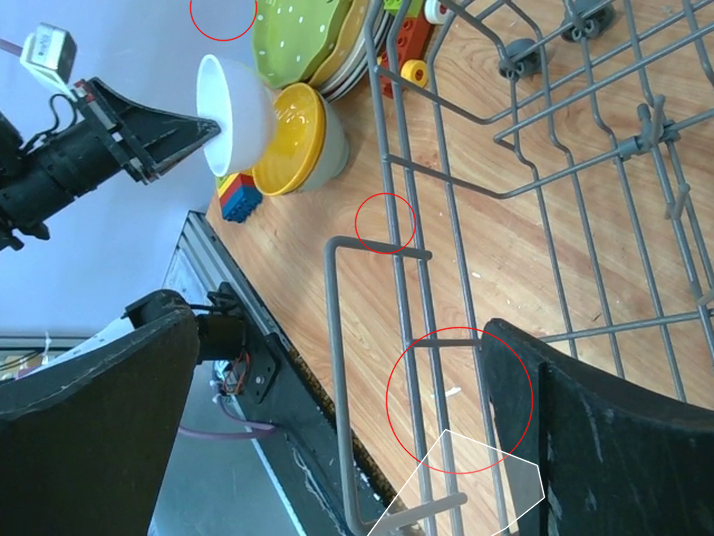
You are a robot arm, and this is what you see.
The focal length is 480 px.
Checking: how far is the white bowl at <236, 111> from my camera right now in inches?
16.1 in
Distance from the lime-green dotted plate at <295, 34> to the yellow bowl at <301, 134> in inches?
4.9 in
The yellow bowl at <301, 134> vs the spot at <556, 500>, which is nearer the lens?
the spot at <556, 500>
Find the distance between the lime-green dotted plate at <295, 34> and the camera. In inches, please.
21.5 in
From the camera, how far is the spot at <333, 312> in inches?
8.7 in
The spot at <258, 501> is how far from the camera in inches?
23.9 in
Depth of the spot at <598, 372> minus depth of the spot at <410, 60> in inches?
-14.4 in
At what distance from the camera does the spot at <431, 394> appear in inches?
17.0 in
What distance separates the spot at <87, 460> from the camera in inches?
3.5 in
